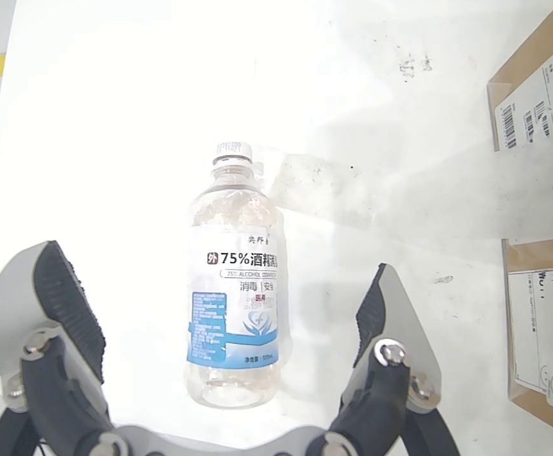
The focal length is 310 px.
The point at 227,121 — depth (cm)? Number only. 26.8
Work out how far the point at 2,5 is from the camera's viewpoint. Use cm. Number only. 101.7
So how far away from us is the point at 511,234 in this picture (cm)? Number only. 23.2
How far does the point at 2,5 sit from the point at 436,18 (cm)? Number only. 156.7
